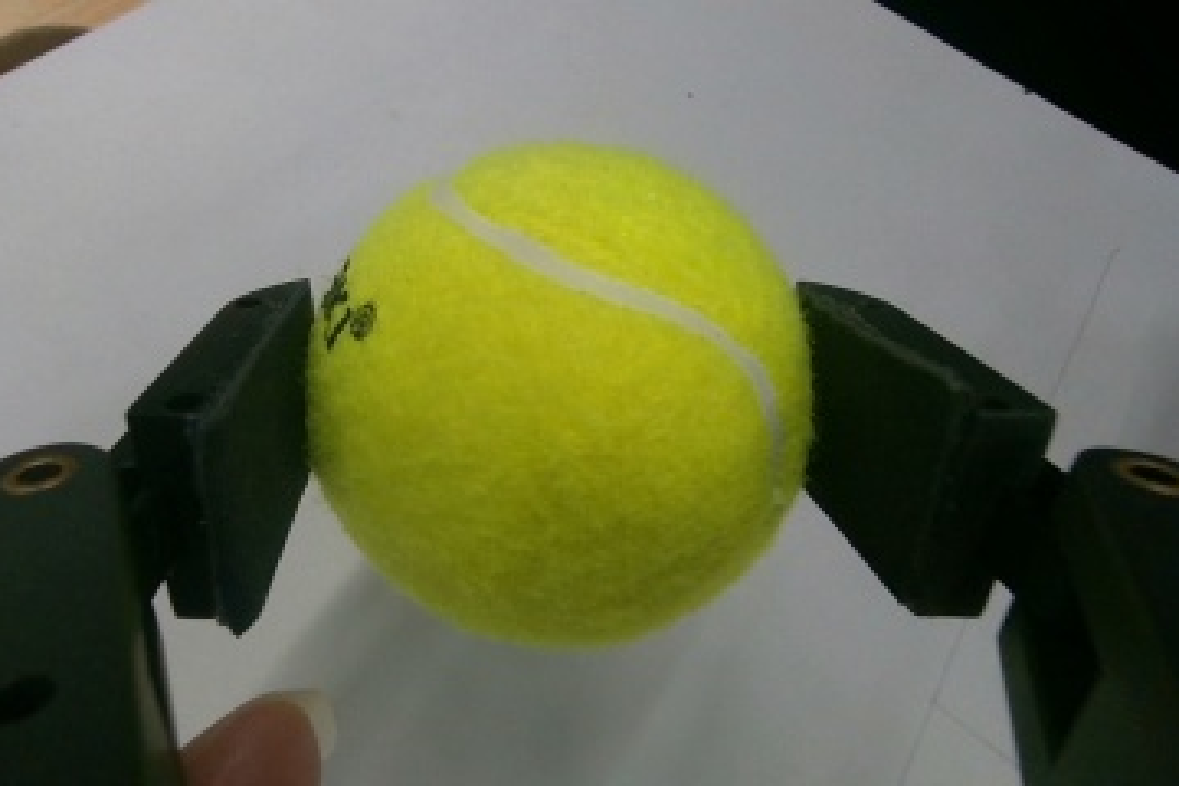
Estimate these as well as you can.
Question: How wide does the hand have to open to take the tennis ball?
A: 32 millimetres B: 66 millimetres
Answer: B: 66 millimetres

Question: What's the distance to the tennis ball from the camera position?
A: 48 millimetres B: 80 millimetres C: 220 millimetres D: 132 millimetres
Answer: B: 80 millimetres

